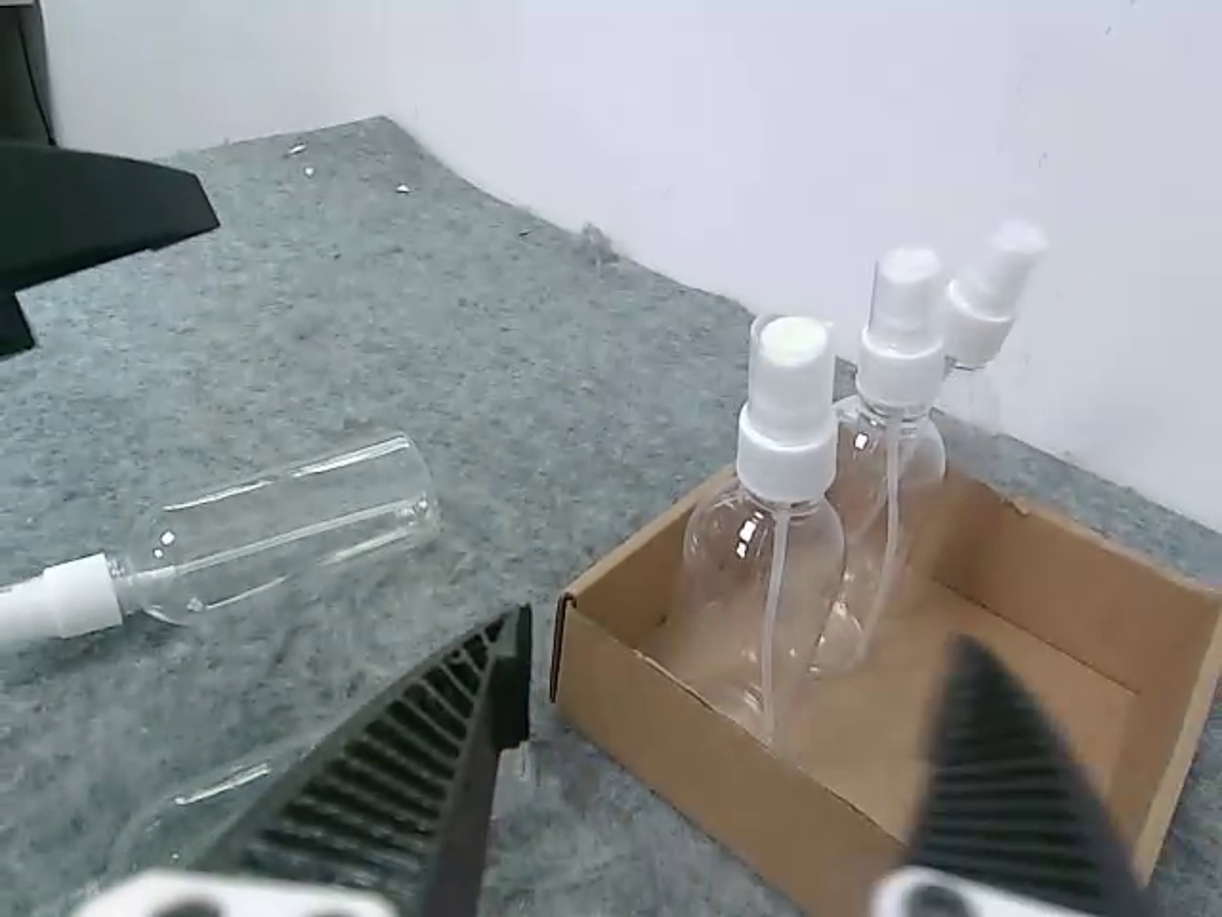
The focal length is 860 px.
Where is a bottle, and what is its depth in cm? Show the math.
Location: (760, 572)
Opposite edges: (703, 501), (842, 548)
Apparent span = √((842 - 703)² + (548 - 501)²) = 147 px
Real span ≈ 3.8 cm
Distance = focal length × real span / apparent span = 860 × 3.8 / 147 = 22.2 cm
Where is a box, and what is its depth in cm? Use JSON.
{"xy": [1110, 635], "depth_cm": 31.0}
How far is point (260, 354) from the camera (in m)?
0.427
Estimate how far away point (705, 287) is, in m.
0.550
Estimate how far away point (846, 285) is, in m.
0.488
